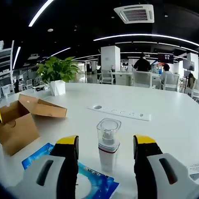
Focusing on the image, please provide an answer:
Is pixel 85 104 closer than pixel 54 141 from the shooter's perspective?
No

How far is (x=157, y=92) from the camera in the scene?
639 millimetres

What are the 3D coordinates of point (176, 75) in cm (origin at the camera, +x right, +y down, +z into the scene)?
(197.2, -61.8, 154.1)

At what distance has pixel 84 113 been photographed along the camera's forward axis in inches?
15.48

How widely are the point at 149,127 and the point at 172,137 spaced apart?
0.314 ft

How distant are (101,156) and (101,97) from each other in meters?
0.47

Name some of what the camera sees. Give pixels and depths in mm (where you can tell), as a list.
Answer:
- potted plant (57,75): 619 mm
- built-in power strip (119,112): 375 mm
- air vent (137,13)
- big white table (171,119): 262 mm

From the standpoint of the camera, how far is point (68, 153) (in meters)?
0.07

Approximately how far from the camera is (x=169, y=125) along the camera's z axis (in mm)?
238

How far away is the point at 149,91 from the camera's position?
2.251ft

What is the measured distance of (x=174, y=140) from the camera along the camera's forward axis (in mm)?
167

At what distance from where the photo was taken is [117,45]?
514.7 cm

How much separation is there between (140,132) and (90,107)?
26.9 cm

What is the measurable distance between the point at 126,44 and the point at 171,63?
12.241ft

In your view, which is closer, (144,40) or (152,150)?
(152,150)

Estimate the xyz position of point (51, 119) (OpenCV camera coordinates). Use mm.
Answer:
(-217, 88, 342)

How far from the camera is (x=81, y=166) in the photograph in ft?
0.39

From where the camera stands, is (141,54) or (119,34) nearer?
(141,54)
